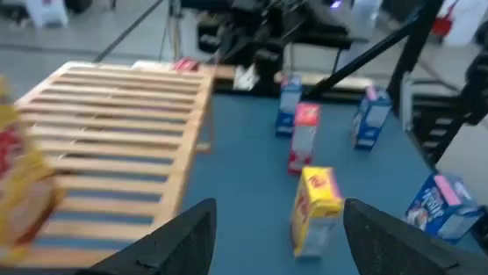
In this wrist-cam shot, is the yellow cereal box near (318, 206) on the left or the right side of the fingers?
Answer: Right
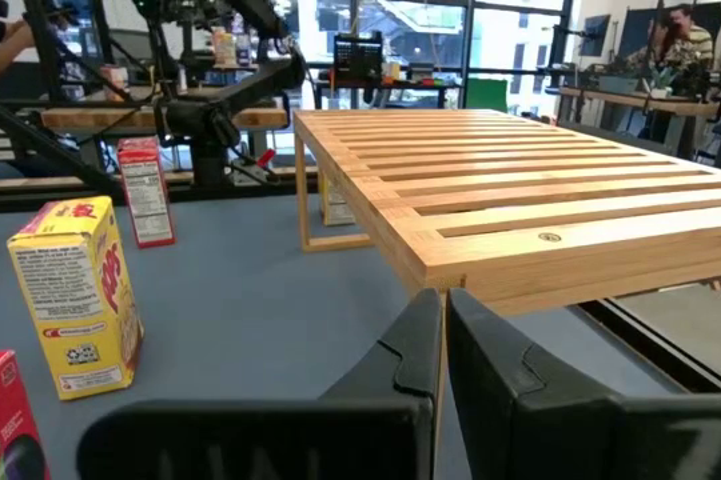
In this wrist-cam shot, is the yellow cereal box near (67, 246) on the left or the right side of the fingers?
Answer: Left
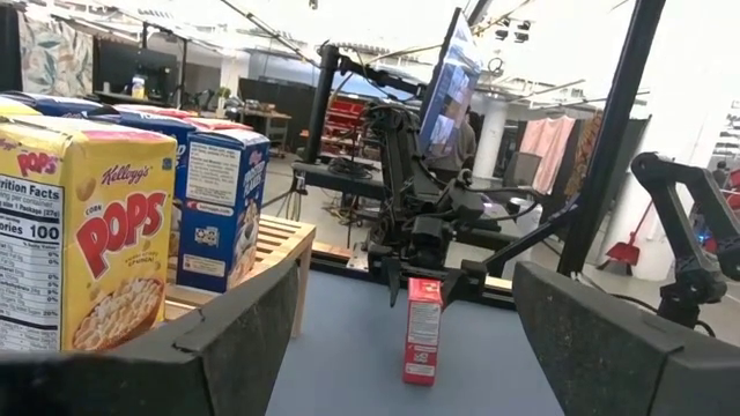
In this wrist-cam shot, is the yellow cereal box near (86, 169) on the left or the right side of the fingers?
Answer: Left
